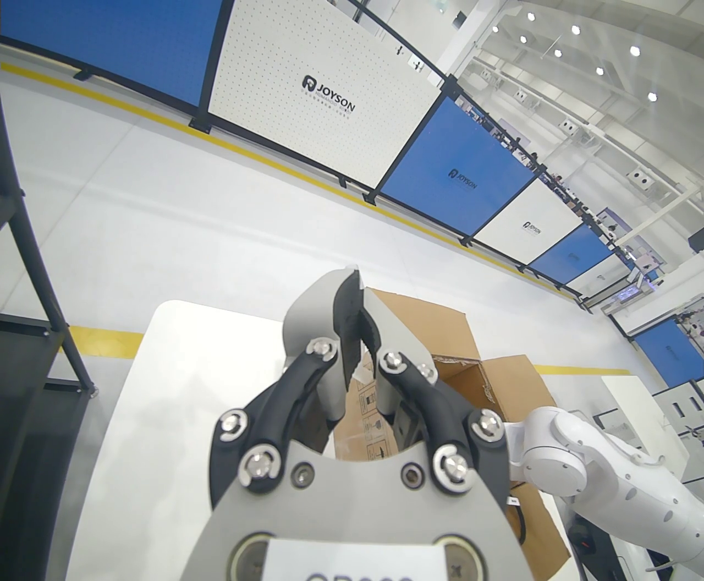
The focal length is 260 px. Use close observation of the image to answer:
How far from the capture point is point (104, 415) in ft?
2.45

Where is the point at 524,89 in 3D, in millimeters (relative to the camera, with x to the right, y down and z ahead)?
(3015, -3622, 4432)

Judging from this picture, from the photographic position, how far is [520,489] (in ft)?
1.36

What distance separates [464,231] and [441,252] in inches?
23.05

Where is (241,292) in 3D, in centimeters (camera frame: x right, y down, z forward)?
(-55.4, 0.6, 125.7)

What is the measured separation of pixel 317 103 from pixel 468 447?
2.28 metres

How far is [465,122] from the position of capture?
2.09 meters

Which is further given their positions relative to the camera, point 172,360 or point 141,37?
point 141,37

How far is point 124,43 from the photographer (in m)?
1.40

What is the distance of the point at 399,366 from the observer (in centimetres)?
8.8

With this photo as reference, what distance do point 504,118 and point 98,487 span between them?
6203mm

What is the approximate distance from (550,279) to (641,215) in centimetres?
194.1

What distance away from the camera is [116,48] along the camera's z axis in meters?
1.41

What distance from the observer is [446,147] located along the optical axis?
2.24m

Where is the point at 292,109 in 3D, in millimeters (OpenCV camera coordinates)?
(-459, -1315, 1856)

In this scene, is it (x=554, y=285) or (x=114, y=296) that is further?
(x=554, y=285)

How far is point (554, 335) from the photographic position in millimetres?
2859

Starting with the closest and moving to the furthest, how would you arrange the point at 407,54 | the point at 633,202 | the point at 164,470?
the point at 164,470 < the point at 407,54 < the point at 633,202

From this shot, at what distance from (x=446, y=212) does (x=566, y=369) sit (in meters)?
1.99

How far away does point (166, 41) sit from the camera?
143.6 centimetres

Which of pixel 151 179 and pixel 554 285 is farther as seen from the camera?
pixel 554 285

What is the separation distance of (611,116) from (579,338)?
3.95 metres

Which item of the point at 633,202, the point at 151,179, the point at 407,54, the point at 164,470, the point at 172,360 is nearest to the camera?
the point at 164,470
